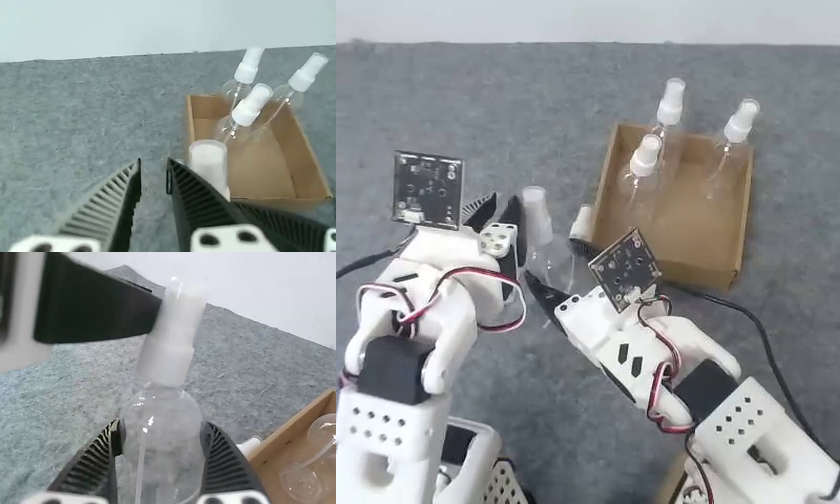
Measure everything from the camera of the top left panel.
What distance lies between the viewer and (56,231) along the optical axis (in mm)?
77

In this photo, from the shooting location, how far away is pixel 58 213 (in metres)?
0.280

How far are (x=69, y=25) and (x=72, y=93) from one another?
0.120m

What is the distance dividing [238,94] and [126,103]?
0.619 feet

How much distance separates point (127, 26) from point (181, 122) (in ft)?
0.690

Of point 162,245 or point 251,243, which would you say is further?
point 162,245

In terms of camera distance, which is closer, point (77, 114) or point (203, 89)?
point (77, 114)

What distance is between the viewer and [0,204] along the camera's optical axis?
28.2 cm

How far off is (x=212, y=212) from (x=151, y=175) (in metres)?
0.237

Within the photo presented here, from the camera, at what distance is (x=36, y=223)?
272 mm

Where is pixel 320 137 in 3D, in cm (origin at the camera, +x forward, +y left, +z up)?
(39.5, -25.4, -1.5)

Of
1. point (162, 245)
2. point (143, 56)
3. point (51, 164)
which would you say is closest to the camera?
point (162, 245)

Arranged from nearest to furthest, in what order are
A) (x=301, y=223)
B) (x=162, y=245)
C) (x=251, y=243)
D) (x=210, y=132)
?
(x=251, y=243), (x=301, y=223), (x=162, y=245), (x=210, y=132)

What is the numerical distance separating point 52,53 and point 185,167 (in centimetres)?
42.7

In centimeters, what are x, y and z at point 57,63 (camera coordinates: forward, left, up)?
(45.0, 20.9, 12.3)

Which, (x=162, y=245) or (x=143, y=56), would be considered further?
(x=143, y=56)

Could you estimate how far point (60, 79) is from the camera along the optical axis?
0.422 m

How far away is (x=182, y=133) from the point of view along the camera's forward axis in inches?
14.45

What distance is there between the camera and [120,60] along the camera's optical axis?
1.549 ft

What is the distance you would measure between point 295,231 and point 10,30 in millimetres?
483

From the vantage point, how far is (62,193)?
0.970 ft

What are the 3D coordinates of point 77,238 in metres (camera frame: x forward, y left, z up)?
(0.073, 0.028, -0.034)

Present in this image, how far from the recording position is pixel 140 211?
28.9 centimetres
